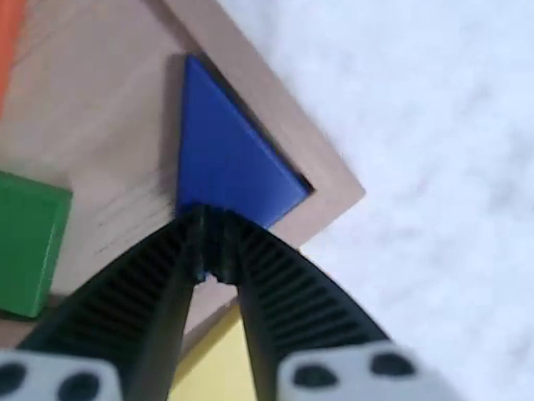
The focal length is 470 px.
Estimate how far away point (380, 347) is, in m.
0.078
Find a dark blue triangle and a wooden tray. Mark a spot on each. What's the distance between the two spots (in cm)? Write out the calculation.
Dark blue triangle: at (231, 169), depth: about 12.2 cm
Wooden tray: at (117, 8), depth: about 11.6 cm
Difference across the image: about 4.9 cm
Depth difference = 12.2 - 11.6 = 0.6 cm
Straight-line distance = sqrt(difference across the image^2 + depth difference^2) = sqrt(4.9^2 + 0.6^2) = 4.9 cm
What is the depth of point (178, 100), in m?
0.122
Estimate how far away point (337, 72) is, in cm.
11.9
